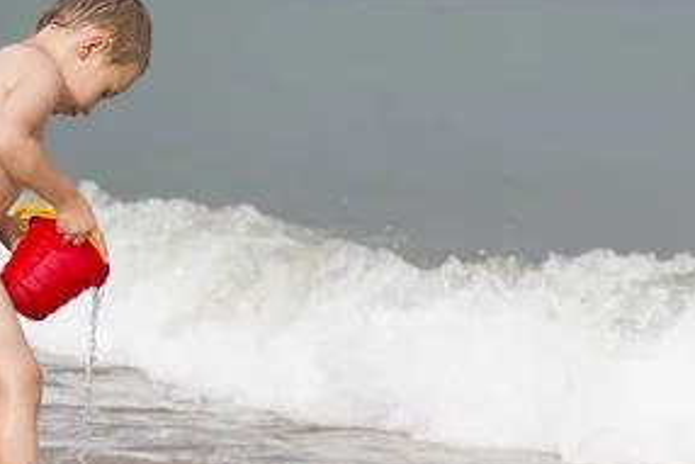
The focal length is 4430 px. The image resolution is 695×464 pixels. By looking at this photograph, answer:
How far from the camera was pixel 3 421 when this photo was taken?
883 cm

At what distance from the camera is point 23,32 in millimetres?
45164

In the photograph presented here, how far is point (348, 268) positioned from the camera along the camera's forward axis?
1763cm

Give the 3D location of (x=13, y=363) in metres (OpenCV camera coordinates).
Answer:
(-0.67, 0.26, 8.84)

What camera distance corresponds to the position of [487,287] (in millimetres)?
16770

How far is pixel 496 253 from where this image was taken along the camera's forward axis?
820 inches

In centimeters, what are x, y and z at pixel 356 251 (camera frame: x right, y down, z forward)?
(3, 8, 1817)

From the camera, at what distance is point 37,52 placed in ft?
29.5

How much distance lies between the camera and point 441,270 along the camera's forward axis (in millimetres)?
17506

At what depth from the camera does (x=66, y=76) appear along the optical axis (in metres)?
9.03

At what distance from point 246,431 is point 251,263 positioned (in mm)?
3991

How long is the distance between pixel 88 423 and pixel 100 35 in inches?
188

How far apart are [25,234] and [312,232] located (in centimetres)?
1307

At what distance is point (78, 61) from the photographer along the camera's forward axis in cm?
900

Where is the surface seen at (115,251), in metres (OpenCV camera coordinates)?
(-0.99, 0.08, 18.84)
